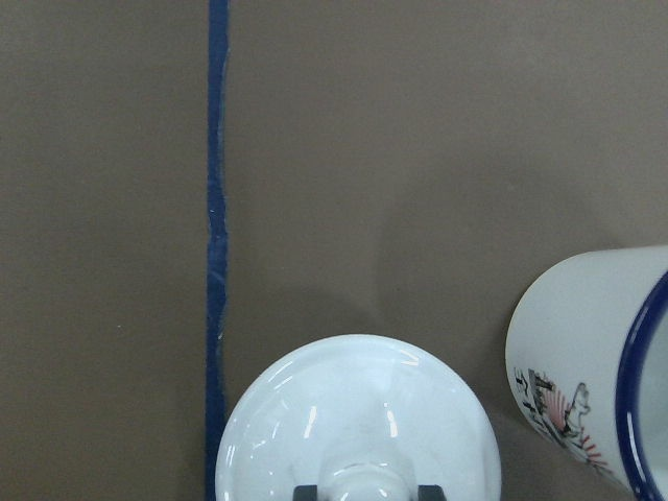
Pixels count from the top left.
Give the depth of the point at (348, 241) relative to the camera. Roughly 231 millimeters.
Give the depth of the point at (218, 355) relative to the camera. Roughly 226 millimeters.
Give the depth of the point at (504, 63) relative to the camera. Roughly 237 millimeters.
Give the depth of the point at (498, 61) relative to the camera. Roughly 237 millimeters.
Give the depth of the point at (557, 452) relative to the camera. Roughly 232 millimeters.
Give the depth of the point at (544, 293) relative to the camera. Roughly 213 millimeters.
